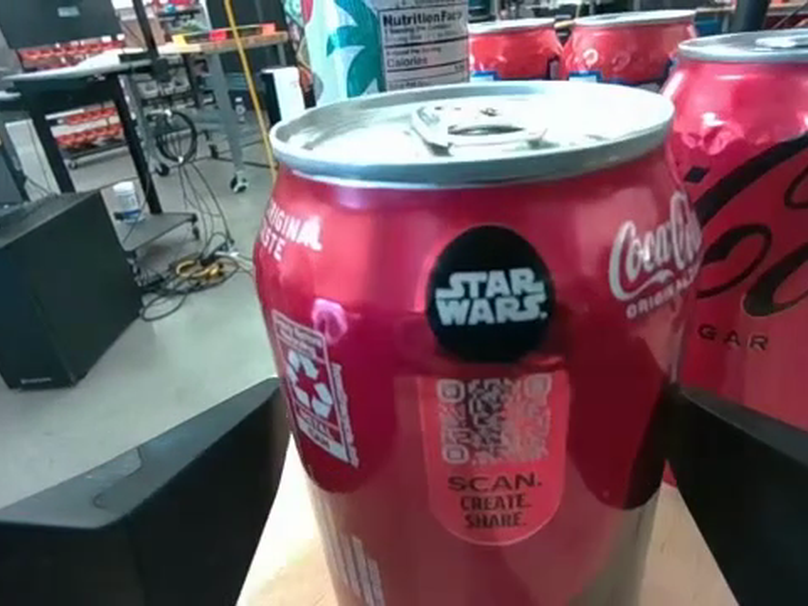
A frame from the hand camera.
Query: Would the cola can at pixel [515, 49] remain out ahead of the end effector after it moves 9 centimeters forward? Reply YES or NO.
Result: YES
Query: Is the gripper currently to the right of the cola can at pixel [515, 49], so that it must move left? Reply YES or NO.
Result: NO
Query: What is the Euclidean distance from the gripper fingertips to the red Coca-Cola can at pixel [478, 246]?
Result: 53 millimeters
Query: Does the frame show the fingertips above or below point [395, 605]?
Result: above
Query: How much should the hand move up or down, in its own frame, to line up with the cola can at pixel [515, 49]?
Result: up by 84 millimeters
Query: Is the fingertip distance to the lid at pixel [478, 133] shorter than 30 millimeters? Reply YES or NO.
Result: NO
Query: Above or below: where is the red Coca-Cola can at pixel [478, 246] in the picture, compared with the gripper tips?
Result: above
